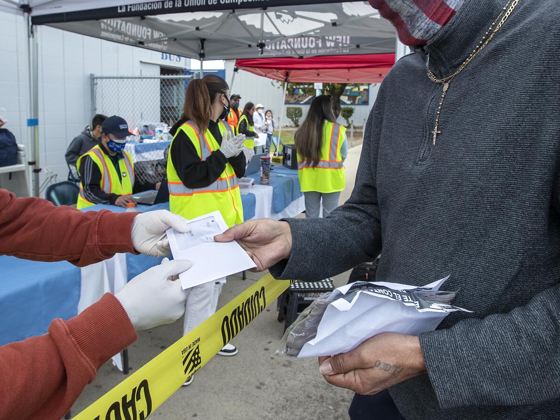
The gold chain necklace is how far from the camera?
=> Approximately 77.5cm.
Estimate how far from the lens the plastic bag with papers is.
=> Approximately 69.4cm.
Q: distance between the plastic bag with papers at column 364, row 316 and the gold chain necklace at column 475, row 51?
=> Approximately 43.2cm.
